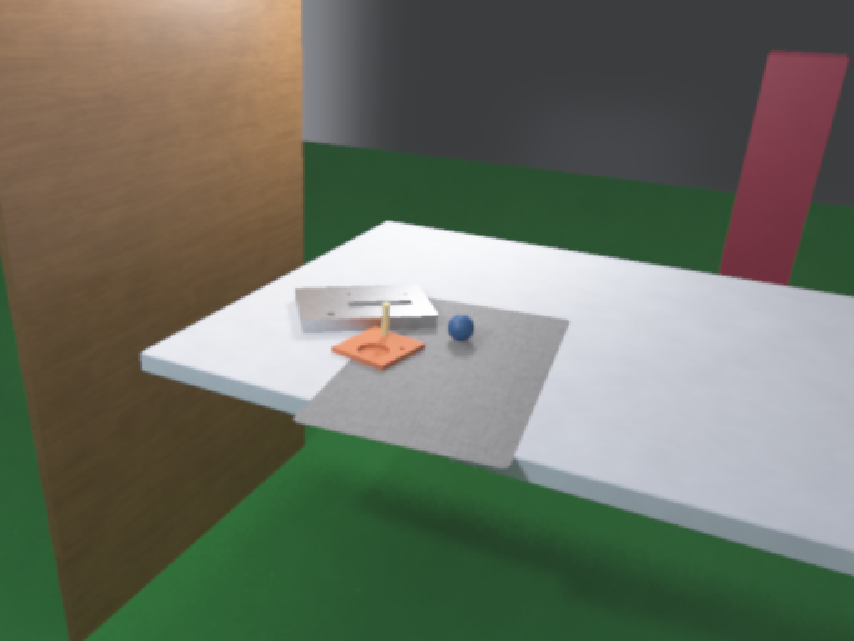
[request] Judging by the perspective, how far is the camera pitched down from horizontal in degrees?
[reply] around 22°
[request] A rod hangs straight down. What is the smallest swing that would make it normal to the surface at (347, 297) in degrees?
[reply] around 3°
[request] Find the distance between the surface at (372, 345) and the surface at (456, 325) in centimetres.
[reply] around 12.7 cm
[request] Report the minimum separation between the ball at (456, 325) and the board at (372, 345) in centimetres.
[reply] around 4.5 cm
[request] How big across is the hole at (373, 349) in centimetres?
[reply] around 4.6 cm
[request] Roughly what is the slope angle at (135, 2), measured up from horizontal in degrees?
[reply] around 90°
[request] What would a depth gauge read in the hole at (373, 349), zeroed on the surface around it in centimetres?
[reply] around 0.7 cm
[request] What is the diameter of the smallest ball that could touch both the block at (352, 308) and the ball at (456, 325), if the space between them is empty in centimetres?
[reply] around 3.6 cm
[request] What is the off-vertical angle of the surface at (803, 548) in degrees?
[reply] around 0°
